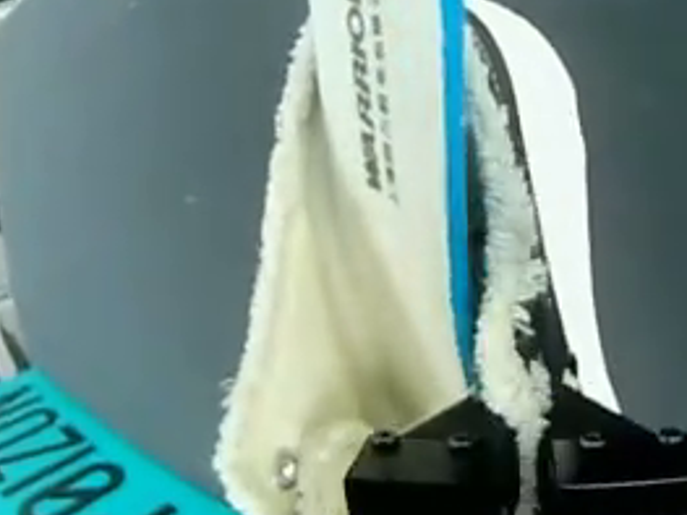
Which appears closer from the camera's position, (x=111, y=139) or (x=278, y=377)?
(x=278, y=377)

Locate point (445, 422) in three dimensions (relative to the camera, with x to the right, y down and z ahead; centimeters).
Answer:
(1.7, 3.1, 9.8)

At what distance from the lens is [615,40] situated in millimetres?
132

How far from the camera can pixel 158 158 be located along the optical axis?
0.935ft

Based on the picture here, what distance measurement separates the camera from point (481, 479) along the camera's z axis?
79mm

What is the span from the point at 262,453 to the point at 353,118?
78mm

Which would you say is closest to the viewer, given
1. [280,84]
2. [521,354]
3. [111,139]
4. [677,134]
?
[521,354]

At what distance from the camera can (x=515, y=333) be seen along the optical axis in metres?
0.099

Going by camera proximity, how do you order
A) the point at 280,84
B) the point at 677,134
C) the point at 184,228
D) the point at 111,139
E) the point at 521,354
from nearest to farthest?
the point at 521,354, the point at 677,134, the point at 280,84, the point at 184,228, the point at 111,139

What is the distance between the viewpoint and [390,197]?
11.2 centimetres

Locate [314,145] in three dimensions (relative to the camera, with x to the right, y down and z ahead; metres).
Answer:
(-0.008, -0.027, 0.135)

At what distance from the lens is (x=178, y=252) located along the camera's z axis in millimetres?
290

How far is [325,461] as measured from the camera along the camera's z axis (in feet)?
0.409

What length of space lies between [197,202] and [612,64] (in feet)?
0.663

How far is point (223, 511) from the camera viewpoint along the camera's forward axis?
344mm

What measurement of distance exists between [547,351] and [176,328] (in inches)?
10.04

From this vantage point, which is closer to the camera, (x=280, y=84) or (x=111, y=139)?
(x=280, y=84)

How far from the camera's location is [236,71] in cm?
23.2

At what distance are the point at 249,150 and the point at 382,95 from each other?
139mm

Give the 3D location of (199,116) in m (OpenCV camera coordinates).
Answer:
(-0.072, -0.064, 0.254)

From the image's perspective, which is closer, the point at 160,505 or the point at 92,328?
the point at 160,505

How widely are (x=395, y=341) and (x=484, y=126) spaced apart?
52 millimetres

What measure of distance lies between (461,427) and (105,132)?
0.305m
